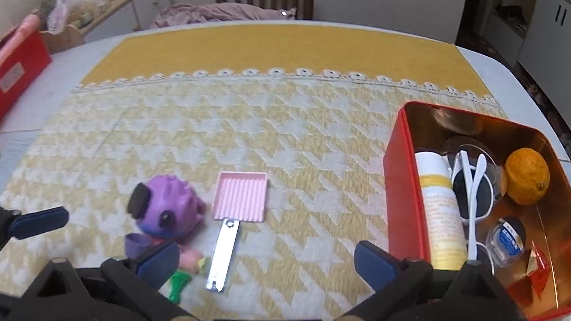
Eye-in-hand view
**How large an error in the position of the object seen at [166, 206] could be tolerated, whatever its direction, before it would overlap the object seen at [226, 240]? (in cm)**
1.5

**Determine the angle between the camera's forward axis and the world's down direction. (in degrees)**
40

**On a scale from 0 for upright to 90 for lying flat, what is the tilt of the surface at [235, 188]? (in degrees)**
89

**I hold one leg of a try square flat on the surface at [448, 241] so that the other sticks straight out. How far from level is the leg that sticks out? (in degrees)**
87

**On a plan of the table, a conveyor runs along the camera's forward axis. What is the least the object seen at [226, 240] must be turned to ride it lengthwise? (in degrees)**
11

